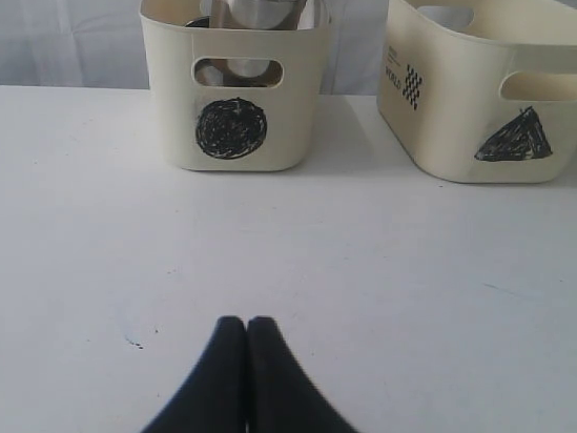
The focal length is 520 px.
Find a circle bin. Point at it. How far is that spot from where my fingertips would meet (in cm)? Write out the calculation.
Where the fingertips would meet: at (245, 354), depth ≈ 12.0 cm
Circle bin: at (218, 126), depth ≈ 47.8 cm
Ahead = object depth − fingertip depth = 47.8 − 12.0 = 35.8 cm
Right of the fingertips ≈ -2.1 cm
Down from the fingertips ≈ -11.5 cm
Total distance = √(ahead² + right² + down²) = √(35.8² + (-2.1)² + (-11.5)²) = 37.7 cm
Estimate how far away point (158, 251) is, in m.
0.41
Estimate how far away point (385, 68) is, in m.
0.61
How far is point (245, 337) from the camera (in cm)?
10.4
